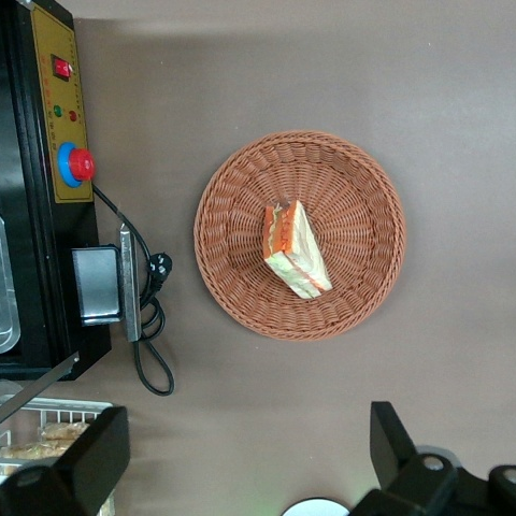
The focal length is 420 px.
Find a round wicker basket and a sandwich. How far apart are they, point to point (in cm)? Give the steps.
Round wicker basket: pixel (230, 226), depth ≈ 61.2 cm
Sandwich: pixel (298, 249), depth ≈ 51.5 cm
Offset in the image plane ≈ 10.8 cm
Depth offset = 61.2 − 51.5 = 9.7 cm
Total distance = √(offset in the image plane² + depth offset²) = √(10.8² + 9.7²) = 14.5 cm
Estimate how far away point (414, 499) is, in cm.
9.6
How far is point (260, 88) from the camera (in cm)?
59.4
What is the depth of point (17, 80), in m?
0.470
